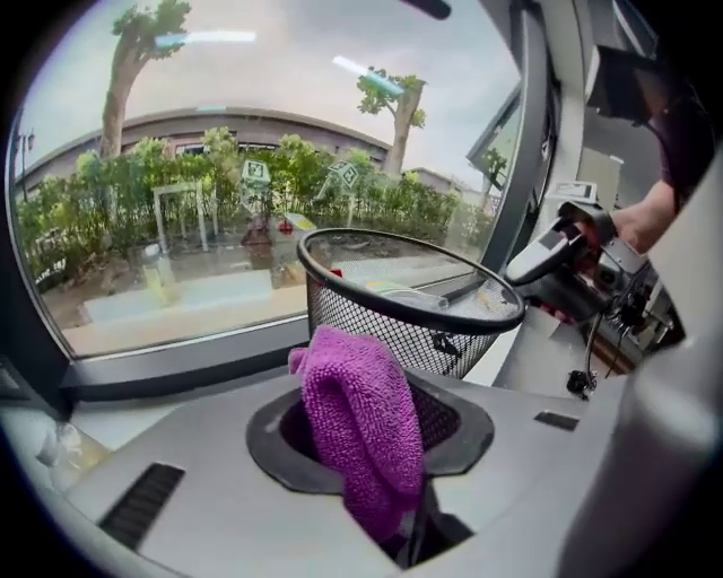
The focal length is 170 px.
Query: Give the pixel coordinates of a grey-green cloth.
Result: I can't spot any grey-green cloth.
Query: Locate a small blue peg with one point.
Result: I'd need a view that shows the small blue peg, and this one doesn't.
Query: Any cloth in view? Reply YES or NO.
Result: YES.
